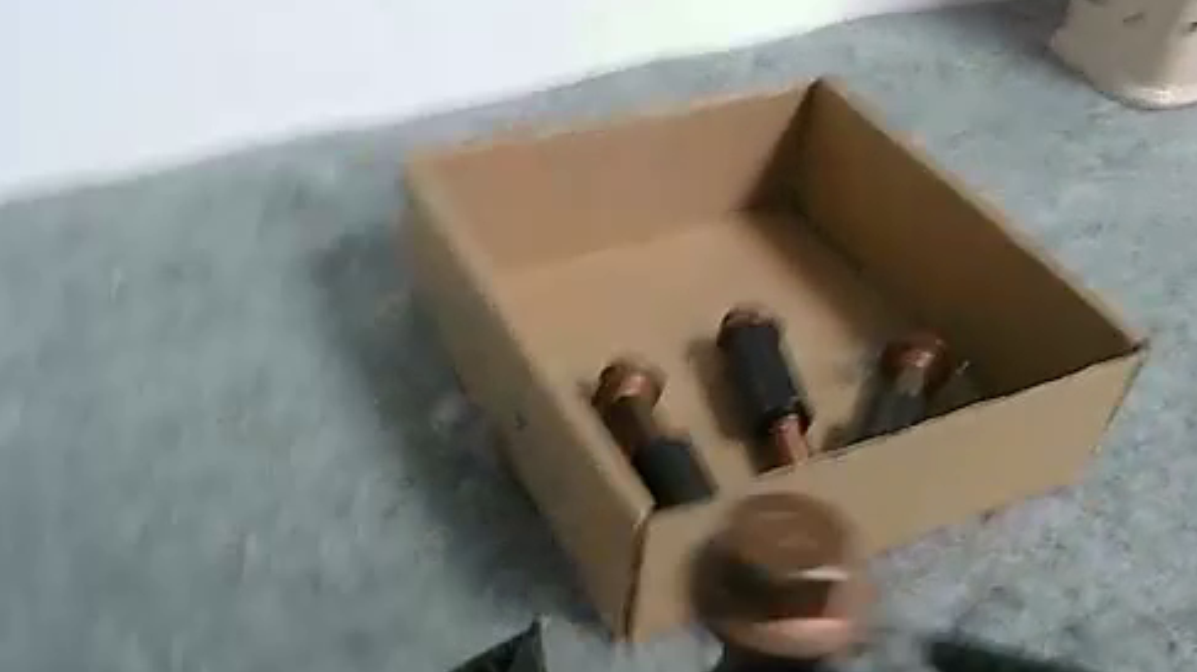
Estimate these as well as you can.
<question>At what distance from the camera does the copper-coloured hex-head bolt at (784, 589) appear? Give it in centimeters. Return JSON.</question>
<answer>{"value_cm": 12.1}</answer>
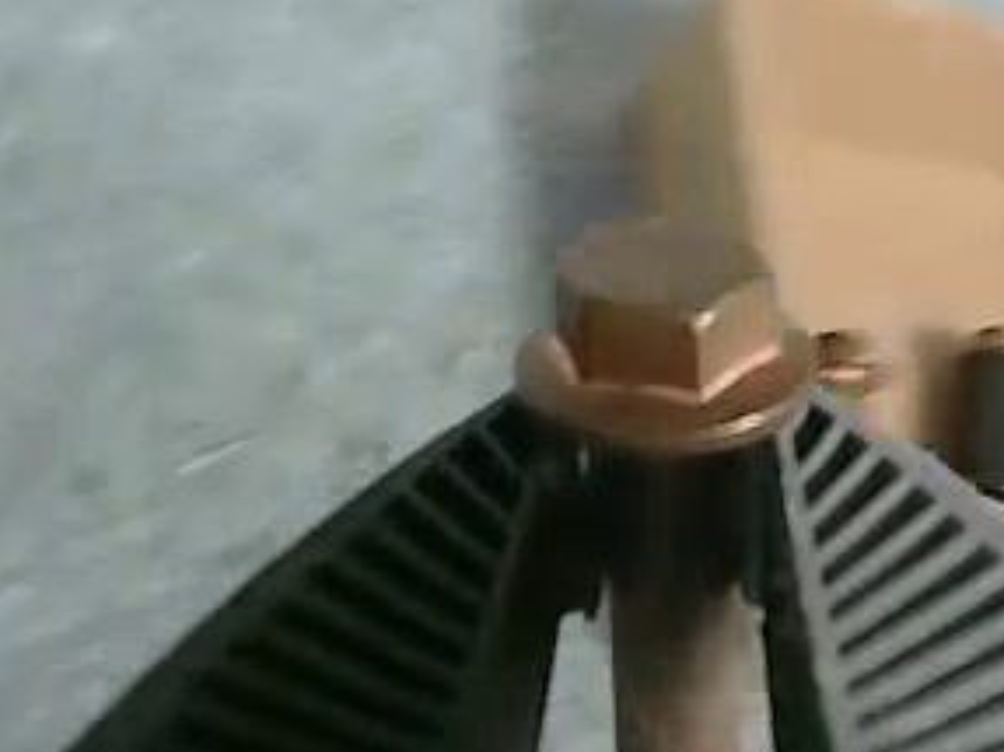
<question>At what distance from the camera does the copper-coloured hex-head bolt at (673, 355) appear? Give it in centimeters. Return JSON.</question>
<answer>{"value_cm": 11.3}</answer>
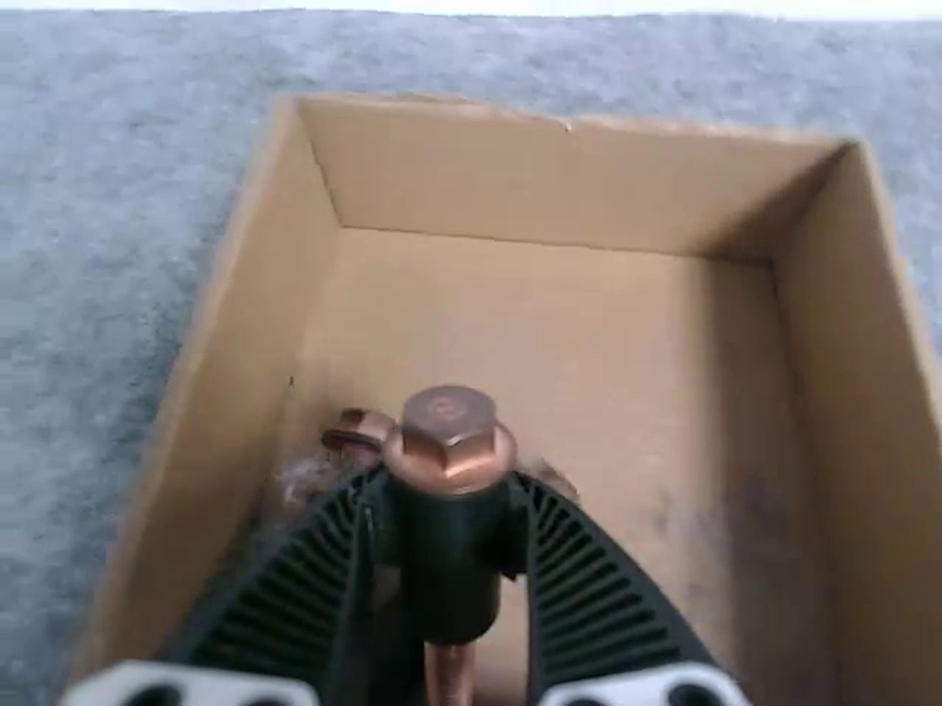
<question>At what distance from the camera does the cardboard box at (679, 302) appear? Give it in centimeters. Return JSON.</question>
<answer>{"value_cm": 21.0}</answer>
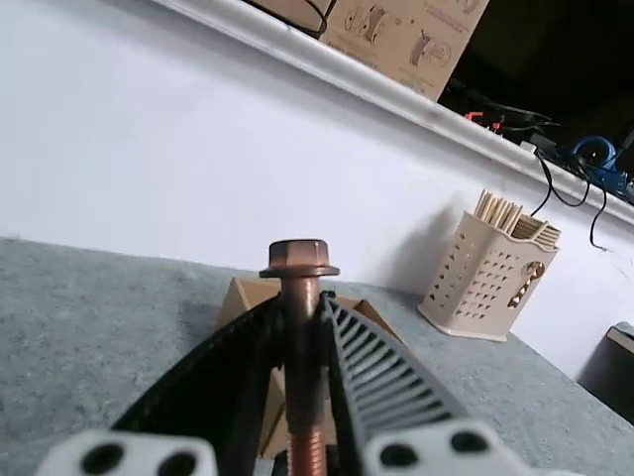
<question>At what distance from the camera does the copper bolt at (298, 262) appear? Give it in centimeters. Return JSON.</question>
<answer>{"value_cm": 11.5}</answer>
